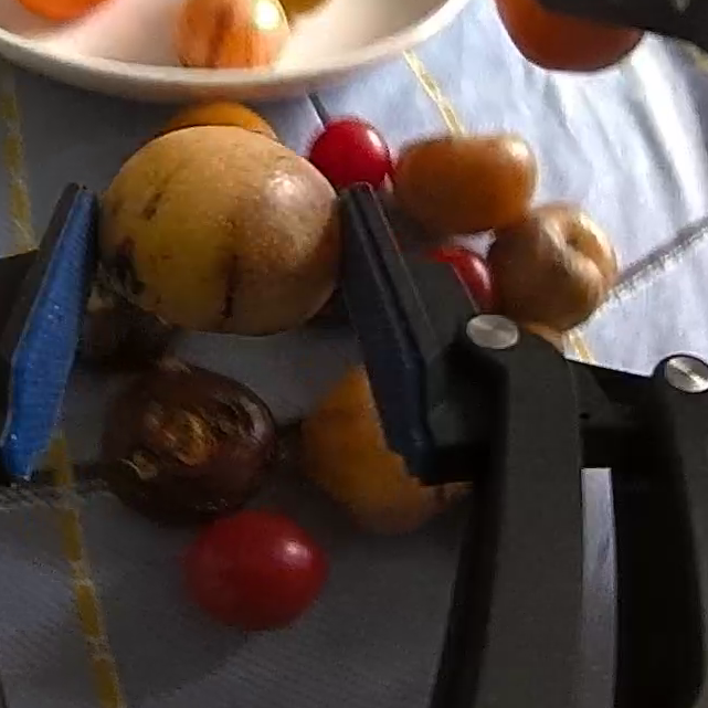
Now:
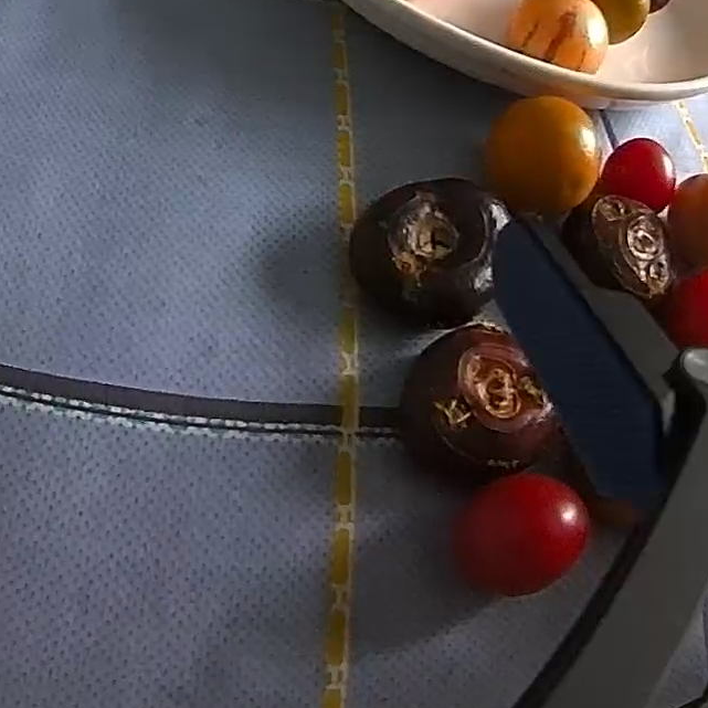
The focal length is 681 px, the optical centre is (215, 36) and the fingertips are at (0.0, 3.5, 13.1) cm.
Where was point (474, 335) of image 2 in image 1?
[157, 381]
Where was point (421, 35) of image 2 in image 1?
[67, 72]
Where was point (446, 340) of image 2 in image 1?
[134, 388]
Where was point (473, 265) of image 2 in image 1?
[142, 308]
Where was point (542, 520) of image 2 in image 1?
[270, 556]
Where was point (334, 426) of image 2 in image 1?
[49, 488]
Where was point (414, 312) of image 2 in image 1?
[102, 362]
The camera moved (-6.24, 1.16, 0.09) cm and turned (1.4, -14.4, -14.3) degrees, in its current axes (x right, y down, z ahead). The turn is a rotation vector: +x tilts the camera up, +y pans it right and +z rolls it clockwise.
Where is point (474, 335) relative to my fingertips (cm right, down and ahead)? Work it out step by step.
In image 1: (157, 381)
Lens distortion: too large to triangulate
Depth ≈ 14.8 cm
Right of the camera ≈ 6.4 cm
Down from the camera ≈ 7.4 cm
From the fingertips = (right, down, depth) - fingertips = (6.4, 7.4, 14.8) - (0.0, 3.5, 13.1) = (6.4, 3.9, 1.7) cm
Between the fingers? no
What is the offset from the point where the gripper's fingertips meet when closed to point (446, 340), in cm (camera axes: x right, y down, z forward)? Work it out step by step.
In image 1: (134, 388)
Lens distortion: too large to triangulate
Depth ≈ 14.8 cm
Right of the camera ≈ 5.7 cm
Down from the camera ≈ 7.5 cm
From the fingertips = (right, down, depth) - fingertips = (5.7, 7.5, 14.8) - (0.0, 3.5, 13.1) = (5.7, 4.0, 1.7) cm
Between the fingers? no
